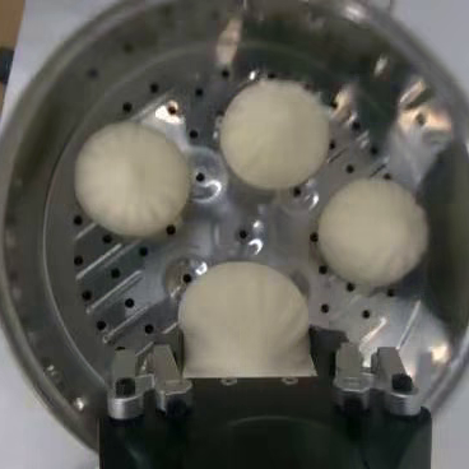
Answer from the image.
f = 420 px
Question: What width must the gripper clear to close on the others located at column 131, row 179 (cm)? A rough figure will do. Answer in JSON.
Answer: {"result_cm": 7}

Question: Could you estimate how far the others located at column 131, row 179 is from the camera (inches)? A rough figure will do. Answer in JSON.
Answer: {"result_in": 10}

